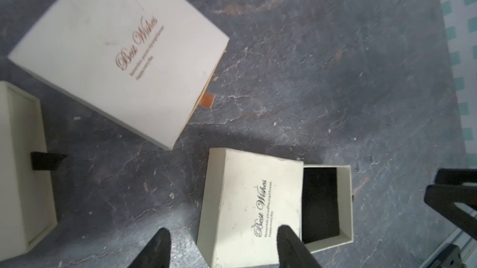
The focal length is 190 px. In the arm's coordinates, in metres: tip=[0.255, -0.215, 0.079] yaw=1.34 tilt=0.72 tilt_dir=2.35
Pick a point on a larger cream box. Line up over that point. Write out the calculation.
Larger cream box: at (5, 215)
Spot straight below the gripper: (188, 207)
Error right in the picture ≈ -0.096 m
Error up in the picture ≈ 0.014 m (as if seen from straight overhead; perspective puts the point's pixel below the landing spot)
Picture right, in the arm's axes = (cos(yaw), sin(yaw)) = (cos(1.34), sin(1.34)) = (0.229, 0.973)
Picture up, in the arm's axes = (-sin(yaw), cos(yaw)) = (-0.973, 0.229)
Move = error right × picture right + error up × picture up = -0.096 × (0.229, 0.973) + 0.014 × (-0.973, 0.229) = (-0.036, -0.090) m
Target = tip + move = (0.255, -0.215) + (-0.036, -0.090) = (0.219, -0.305) m
Length of the move = √((-0.036)² + (-0.090)²) = 0.097 m
Lined up before moving (within 0.02 m)? 0.097 ≥ 0.02, so no
